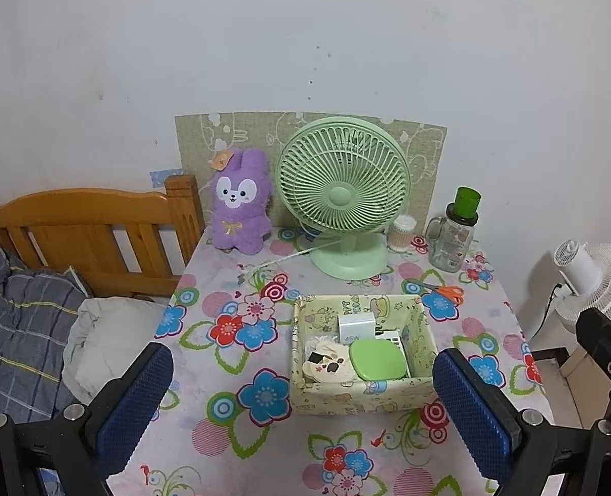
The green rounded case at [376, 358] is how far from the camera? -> That's 16.9 in.
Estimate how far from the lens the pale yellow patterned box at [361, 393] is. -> 13.8 in.
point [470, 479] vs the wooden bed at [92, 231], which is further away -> It's the wooden bed at [92, 231].
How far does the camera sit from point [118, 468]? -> 2.3 in or so.
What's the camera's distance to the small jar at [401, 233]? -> The small jar at [401, 233] sits about 26.9 in away.
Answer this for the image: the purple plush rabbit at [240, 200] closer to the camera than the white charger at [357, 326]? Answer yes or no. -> no
